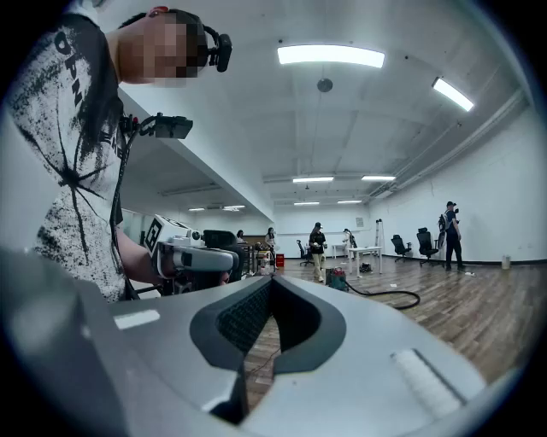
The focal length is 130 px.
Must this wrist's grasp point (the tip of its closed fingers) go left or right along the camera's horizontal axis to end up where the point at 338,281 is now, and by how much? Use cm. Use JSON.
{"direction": "right", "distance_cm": 132.1}

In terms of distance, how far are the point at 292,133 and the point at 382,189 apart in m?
4.361

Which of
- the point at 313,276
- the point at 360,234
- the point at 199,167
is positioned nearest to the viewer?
the point at 199,167

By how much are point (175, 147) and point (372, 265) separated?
5.579 meters

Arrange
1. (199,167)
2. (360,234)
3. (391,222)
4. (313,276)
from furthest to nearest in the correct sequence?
(360,234) → (391,222) → (313,276) → (199,167)

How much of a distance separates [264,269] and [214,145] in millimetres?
3030

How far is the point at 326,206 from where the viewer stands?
6573 millimetres

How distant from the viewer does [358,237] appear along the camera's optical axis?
6135 mm

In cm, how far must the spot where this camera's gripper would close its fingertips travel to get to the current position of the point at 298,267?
528.2

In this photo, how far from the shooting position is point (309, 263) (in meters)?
5.623

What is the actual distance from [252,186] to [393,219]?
600.8cm

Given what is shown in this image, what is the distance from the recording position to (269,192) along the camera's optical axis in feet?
20.072

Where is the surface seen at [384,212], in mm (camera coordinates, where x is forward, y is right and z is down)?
(5114, 5341, -80)

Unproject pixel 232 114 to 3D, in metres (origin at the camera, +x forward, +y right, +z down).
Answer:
(2.432, -0.903, -2.256)

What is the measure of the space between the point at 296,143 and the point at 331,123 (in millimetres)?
1092

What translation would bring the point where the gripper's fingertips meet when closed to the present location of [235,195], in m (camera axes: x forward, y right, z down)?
(2.950, -0.903, -0.530)

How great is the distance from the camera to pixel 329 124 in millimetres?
2619

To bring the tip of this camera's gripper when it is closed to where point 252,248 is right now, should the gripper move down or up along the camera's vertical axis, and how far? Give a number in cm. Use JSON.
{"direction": "down", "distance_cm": 99.4}

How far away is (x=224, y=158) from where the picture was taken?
228.5 centimetres

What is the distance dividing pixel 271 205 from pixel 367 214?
529.5 centimetres

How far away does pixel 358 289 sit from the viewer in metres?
2.114

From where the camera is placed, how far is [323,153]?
11.967 feet

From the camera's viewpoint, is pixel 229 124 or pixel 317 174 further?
pixel 317 174

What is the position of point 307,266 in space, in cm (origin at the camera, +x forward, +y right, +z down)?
(494.1, 138.4, 211.1)

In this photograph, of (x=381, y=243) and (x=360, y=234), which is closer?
(x=381, y=243)

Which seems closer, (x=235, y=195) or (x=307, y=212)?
(x=235, y=195)

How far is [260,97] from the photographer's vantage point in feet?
6.778
